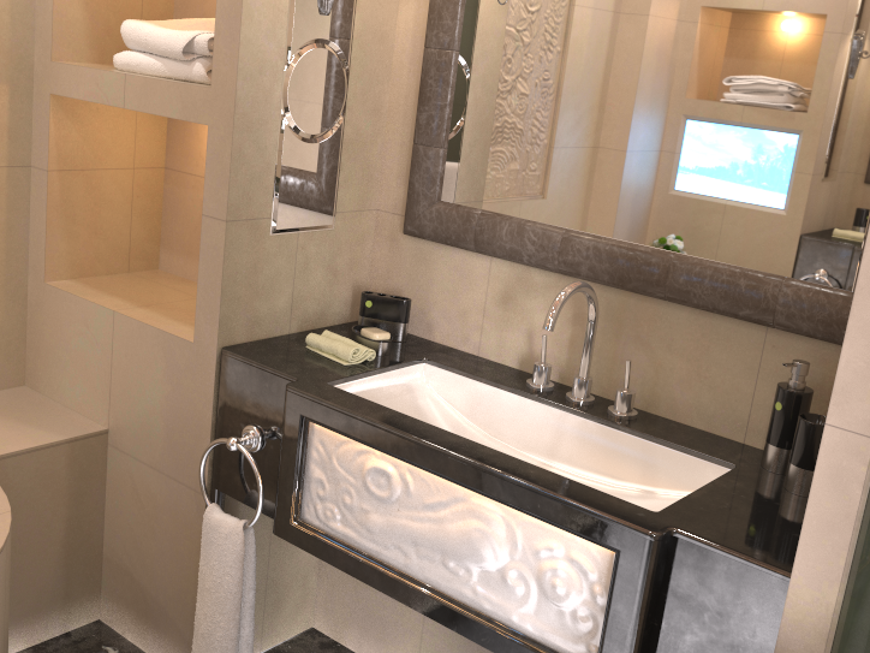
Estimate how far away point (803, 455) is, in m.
1.833
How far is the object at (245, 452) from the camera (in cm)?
230.1
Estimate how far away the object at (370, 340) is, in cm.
246.6
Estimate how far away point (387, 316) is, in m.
2.531
